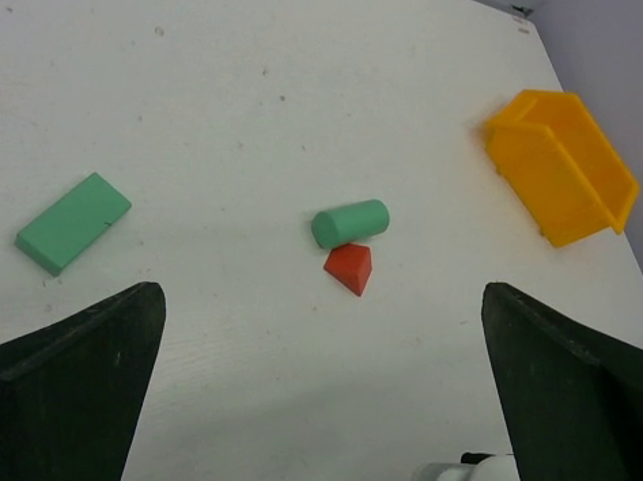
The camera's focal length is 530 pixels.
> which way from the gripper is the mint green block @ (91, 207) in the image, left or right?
left
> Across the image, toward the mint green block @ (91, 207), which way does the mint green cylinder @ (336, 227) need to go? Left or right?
left
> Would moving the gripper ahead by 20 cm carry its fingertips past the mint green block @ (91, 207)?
yes
